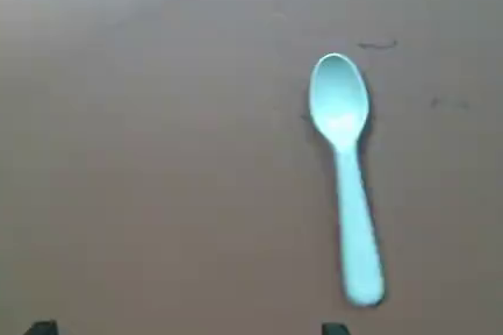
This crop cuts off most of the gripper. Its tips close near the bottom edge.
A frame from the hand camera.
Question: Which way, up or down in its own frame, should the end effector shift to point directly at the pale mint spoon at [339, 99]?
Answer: Up.

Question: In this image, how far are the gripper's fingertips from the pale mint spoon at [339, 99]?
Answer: Approximately 16.5 cm.

